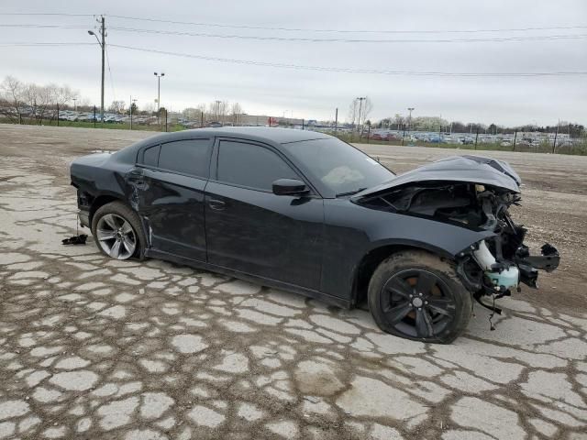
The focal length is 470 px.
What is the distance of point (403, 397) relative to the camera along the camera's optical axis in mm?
2875

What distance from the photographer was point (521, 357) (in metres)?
3.43

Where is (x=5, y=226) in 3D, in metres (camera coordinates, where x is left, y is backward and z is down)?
(3.86, -6.36, 0.09)

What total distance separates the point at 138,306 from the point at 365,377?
2046 millimetres

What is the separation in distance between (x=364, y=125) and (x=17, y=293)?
63902mm

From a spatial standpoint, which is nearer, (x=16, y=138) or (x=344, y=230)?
(x=344, y=230)

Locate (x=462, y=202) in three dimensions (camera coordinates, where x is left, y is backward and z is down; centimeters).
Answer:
(-130, -363, -14)

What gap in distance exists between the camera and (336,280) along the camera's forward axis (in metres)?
3.78

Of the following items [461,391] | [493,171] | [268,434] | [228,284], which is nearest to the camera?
[268,434]

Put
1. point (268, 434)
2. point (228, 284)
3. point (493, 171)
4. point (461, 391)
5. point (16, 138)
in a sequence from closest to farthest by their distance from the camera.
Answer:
point (268, 434), point (461, 391), point (493, 171), point (228, 284), point (16, 138)

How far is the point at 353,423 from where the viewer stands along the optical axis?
103 inches

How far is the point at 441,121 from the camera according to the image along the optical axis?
69.9m

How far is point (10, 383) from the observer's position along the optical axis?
2.84 metres

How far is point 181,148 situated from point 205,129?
317mm

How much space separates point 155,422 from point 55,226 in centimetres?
478

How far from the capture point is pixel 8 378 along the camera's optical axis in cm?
290

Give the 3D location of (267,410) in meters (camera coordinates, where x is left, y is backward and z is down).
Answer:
(0.15, -2.68, 1.08)

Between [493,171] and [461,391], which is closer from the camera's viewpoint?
[461,391]

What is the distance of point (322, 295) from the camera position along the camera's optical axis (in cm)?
387

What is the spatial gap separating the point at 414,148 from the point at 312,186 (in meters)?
33.1

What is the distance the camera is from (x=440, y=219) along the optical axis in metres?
3.47

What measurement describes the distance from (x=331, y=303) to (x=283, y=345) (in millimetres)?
602

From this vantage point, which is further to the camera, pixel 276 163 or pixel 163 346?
pixel 276 163
